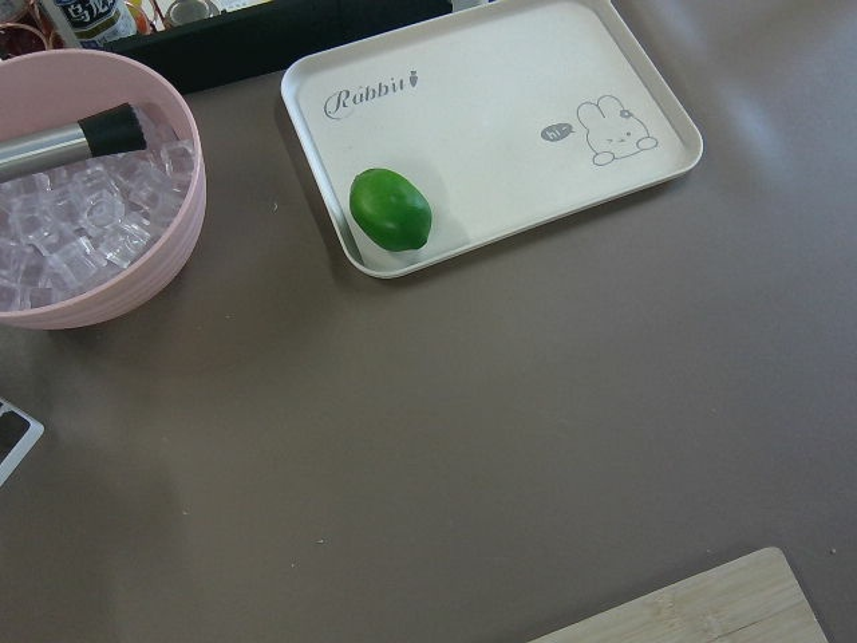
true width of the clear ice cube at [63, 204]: 26mm
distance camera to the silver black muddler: 416mm
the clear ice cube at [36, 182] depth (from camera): 419mm
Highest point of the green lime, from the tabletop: 49mm
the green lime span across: 48mm
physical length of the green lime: 68mm
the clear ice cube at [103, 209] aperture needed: 27mm
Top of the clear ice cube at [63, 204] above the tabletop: 66mm
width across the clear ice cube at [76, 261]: 26mm
